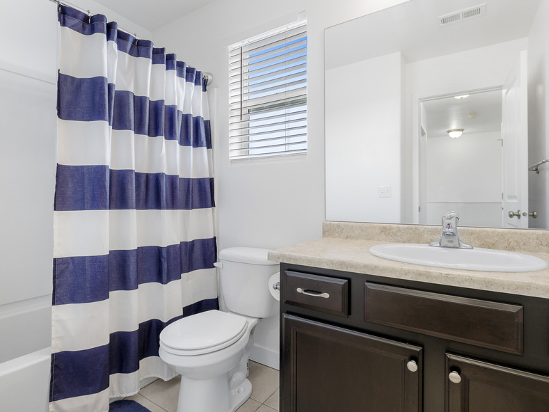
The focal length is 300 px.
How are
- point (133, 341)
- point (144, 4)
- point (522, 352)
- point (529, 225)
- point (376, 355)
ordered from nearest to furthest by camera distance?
point (522, 352) → point (376, 355) → point (529, 225) → point (133, 341) → point (144, 4)

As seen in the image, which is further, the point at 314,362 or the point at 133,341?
the point at 133,341

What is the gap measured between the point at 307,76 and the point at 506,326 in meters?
1.56

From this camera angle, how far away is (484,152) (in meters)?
1.37

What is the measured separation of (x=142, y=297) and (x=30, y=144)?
1.20m

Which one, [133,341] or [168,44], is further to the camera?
[168,44]

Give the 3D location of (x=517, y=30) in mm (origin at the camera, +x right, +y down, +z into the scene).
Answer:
(1039, -754, 1309)

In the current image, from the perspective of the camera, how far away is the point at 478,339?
2.85ft

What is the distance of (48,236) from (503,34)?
2.72m

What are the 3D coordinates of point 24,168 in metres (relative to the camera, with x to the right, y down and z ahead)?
(-1.54, -0.23, 1.81)

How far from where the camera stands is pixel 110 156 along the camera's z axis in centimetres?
158

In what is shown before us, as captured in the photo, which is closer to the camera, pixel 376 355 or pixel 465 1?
pixel 376 355

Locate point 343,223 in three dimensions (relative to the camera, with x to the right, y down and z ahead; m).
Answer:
(0.38, 0.10, 1.68)

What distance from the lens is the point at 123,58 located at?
164 cm

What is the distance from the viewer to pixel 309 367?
1182mm

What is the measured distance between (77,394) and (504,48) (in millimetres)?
2488

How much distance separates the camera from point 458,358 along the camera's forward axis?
0.90m

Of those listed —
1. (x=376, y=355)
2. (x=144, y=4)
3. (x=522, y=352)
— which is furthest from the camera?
(x=144, y=4)

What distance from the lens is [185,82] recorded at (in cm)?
199

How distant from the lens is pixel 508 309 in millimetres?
829

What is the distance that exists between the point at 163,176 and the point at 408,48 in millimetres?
1515

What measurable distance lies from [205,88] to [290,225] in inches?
47.1

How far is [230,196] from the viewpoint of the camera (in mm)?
2177
